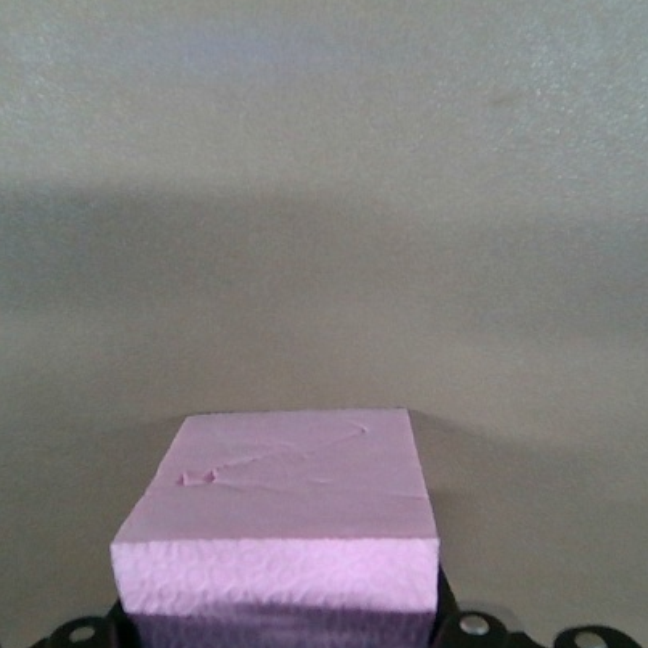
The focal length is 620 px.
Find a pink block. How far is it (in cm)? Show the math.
Pixel: (277, 550)
Opposite edges: (113, 564), (436, 564)
Size in pixels = 436 - 113 = 323 px
Real size ≈ 5.9 cm
Distance = focal length * real size / size in pixels = 620 * 5.9 / 323 = 11.3 cm
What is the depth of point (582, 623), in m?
0.188
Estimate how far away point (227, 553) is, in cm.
11.1
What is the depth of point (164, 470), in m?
0.141
